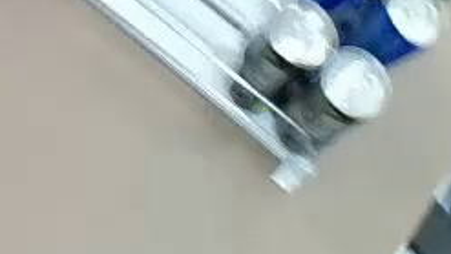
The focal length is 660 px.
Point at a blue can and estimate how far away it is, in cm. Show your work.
Position in the image: (408, 24)
Edges: (379, 6), (420, 48)
Span in the image = sqrt((420 - 379)^2 + (48 - 6)^2) = 59 px
True span: about 4.2 cm
Distance from the camera = focal length * true span / span in the image = 660 * 4.2 / 59 = 47.0 cm
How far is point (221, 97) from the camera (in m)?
0.555
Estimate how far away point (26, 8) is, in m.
0.541
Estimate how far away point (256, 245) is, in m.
0.548
